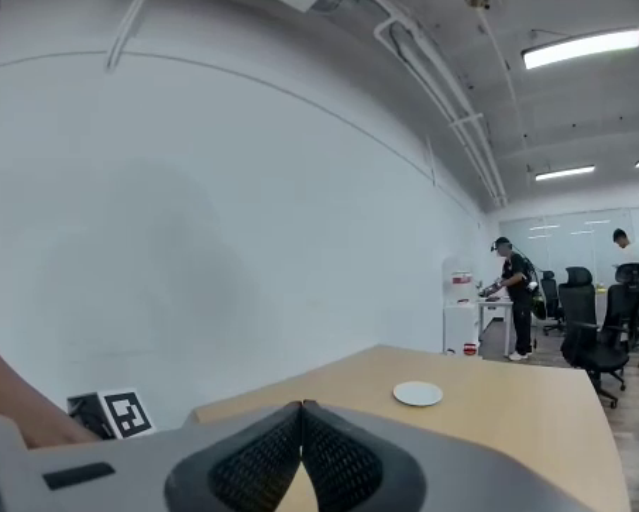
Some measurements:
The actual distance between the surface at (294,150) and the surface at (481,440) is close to 116.2 centimeters.
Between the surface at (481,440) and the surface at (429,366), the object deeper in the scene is the surface at (429,366).
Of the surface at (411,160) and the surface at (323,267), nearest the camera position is the surface at (323,267).
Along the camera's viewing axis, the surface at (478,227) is 322.2 centimeters out.
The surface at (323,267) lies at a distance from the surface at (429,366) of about 60.0 centimeters.
